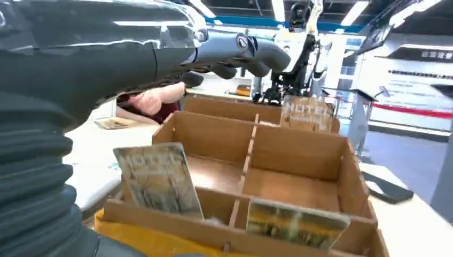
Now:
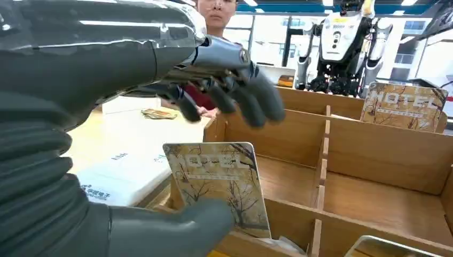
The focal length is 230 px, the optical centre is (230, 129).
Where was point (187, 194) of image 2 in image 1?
[135, 188]
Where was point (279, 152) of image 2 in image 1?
[218, 154]
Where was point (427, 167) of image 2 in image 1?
[327, 160]
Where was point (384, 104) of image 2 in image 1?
[295, 112]
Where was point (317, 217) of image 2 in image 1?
[235, 198]
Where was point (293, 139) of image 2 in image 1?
[229, 143]
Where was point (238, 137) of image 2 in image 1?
[184, 143]
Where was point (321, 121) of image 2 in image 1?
[251, 127]
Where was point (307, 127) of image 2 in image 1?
[239, 132]
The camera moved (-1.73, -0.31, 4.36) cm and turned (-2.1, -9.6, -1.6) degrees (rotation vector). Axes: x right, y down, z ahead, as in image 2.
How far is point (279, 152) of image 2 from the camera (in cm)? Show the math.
In image 1: (218, 154)
Lens distortion: small
Corrected for the turn = (218, 154) rotated by (2.1, 9.6, 1.6) degrees = (256, 146)
Parallax in x = 256 − 279 = -23 px
Pixels from centre = 256 − 230 = 26 px
Depth = (focal length × move right − pixels from centre × move ahead) / parallax = (230 × (-1.73) − 26 × 4.36) / (-23) = (-397.9 − 113.36) / (-23) = -511.26 / (-23) = 22.2 cm
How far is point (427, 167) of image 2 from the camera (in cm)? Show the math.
In image 1: (327, 160)
Lens distortion: small
Corrected for the turn = (327, 160) rotated by (2.1, 9.6, 1.6) degrees = (375, 157)
Parallax in x = 375 − 427 = -52 px
Pixels from centre = 375 − 230 = 145 px
Depth = (focal length × move right − pixels from centre × move ahead) / parallax = (230 × (-1.73) − 145 × 4.36) / (-52) = (-397.9 − 632.2) / (-52) = -1030.1 / (-52) = 19.8 cm
